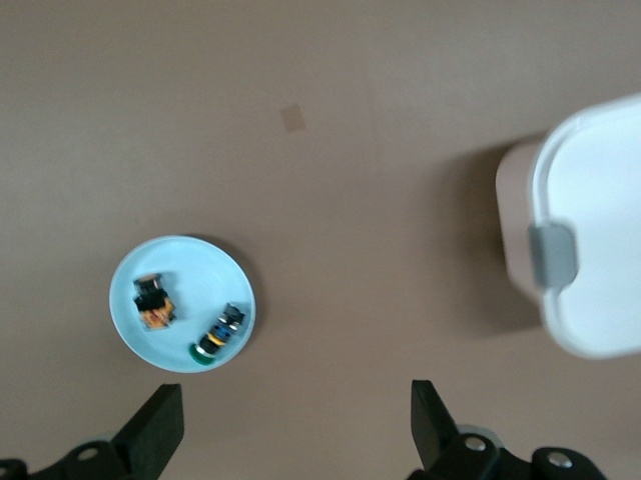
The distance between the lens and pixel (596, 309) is 365 mm.
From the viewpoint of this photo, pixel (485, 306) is 525 mm away.
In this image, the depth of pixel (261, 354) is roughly 533 mm.
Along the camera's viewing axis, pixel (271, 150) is 478 mm out.
